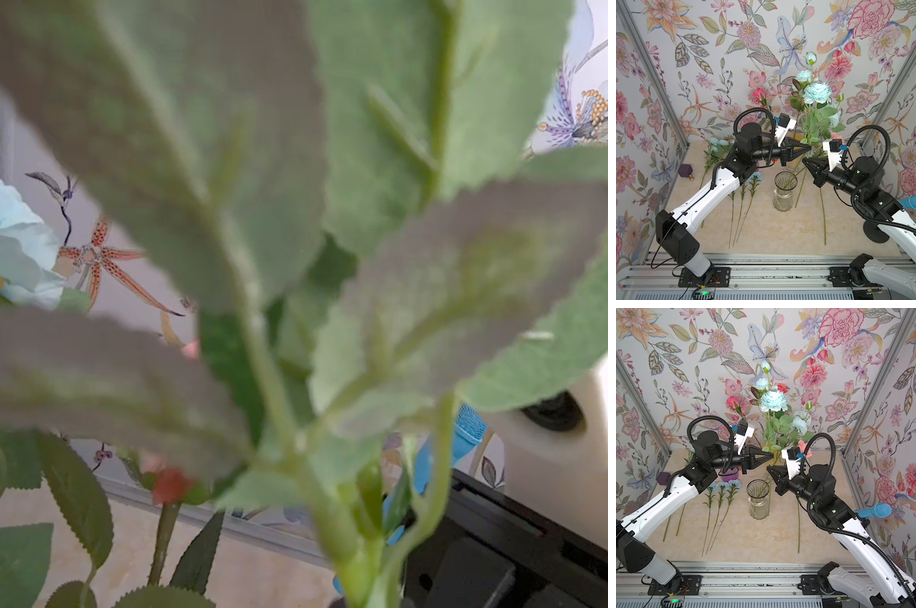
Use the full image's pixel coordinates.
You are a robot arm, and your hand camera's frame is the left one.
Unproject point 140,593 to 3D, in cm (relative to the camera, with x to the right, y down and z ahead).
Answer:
(-5.5, 9.4, 18.2)

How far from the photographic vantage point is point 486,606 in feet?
0.401

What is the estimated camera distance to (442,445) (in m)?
0.081

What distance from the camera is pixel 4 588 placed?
176 mm

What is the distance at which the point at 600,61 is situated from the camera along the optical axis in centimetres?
51.5

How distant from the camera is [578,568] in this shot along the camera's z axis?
127 millimetres

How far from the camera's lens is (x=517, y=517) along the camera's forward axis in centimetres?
14.5

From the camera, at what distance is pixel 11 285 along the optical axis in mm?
202

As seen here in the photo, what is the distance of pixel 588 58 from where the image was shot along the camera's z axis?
517 mm

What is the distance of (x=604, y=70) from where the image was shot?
51.7 cm
